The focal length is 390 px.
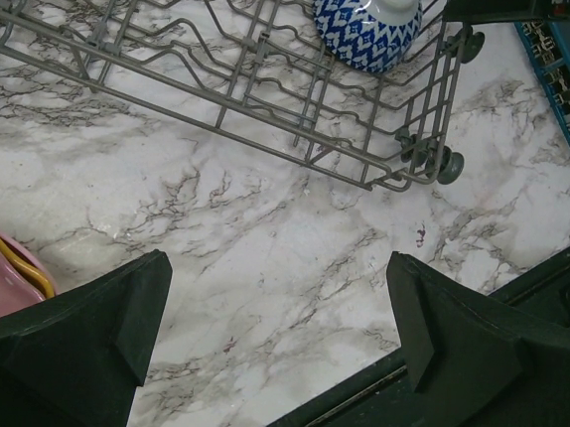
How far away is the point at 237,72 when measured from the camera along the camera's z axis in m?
0.363

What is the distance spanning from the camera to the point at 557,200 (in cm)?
46.7

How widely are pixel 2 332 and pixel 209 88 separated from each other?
309 mm

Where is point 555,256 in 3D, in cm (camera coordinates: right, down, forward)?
(32.5, 5.2, 45.4)

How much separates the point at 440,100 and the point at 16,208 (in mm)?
359

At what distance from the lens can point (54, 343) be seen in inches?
3.21

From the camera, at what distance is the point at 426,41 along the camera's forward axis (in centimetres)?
43.4

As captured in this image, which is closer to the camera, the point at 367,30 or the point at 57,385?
the point at 57,385

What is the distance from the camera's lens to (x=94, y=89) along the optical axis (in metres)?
0.325

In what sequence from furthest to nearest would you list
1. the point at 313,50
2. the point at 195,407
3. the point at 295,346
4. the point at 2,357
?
the point at 313,50 > the point at 295,346 > the point at 195,407 > the point at 2,357

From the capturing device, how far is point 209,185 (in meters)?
0.343

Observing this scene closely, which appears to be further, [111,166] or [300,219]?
[300,219]

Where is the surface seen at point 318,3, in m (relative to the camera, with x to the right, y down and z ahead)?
(0.032, -0.202, 0.371)

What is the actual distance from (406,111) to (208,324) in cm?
29.3

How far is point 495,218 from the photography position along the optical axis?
0.434 meters

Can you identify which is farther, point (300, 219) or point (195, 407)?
point (300, 219)

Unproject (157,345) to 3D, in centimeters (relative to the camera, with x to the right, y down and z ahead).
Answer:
(-10.3, 10.6, 31.5)

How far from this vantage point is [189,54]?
1.154 ft

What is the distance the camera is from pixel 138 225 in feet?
1.057

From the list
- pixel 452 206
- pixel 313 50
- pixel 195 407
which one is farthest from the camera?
pixel 452 206

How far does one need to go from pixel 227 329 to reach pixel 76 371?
251mm

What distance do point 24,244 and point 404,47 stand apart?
37.0cm

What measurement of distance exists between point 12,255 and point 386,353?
1.044 ft
